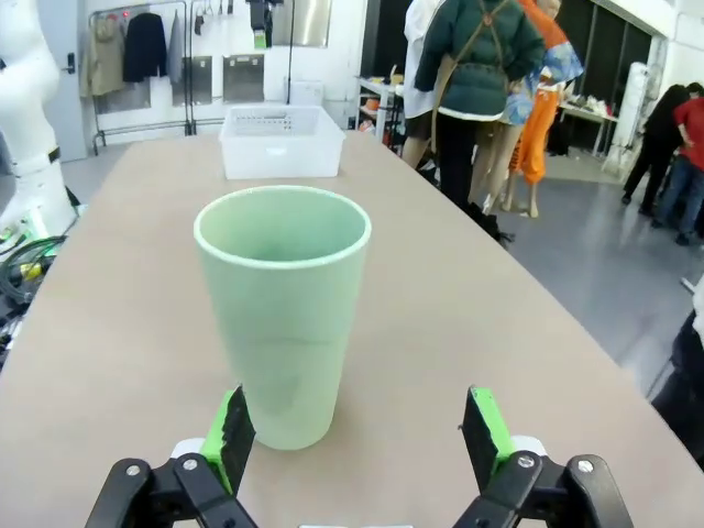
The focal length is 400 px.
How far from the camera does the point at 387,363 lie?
33.1cm

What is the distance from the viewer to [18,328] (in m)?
0.477

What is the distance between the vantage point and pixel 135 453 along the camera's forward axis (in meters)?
0.232

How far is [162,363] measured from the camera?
0.998ft

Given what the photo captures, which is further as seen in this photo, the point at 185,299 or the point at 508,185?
the point at 508,185

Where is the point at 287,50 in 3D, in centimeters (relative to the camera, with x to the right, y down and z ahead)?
(-62.4, -213.1, 324.9)

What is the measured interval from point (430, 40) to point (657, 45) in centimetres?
537.5

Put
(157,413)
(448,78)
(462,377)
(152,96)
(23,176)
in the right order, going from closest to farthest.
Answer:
(157,413) → (462,377) → (23,176) → (448,78) → (152,96)

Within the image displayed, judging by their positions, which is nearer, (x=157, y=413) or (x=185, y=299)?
(x=157, y=413)

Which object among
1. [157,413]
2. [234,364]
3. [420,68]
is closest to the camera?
[234,364]

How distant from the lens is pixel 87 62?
2.622 metres

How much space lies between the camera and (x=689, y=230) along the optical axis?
2.819m

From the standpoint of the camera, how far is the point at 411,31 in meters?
1.802

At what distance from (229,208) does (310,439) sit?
0.158m

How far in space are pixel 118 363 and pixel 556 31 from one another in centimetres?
225.4

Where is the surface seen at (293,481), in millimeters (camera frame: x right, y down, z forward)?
(-40, 131, 236)

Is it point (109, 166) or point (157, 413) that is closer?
point (157, 413)

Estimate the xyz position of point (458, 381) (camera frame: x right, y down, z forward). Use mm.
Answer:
(86, 85, 320)

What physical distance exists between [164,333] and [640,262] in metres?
3.135

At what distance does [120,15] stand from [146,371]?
3864 millimetres

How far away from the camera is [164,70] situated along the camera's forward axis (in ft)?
9.917

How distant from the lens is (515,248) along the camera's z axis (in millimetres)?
2358

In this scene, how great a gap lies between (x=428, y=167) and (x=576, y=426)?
2.914 metres
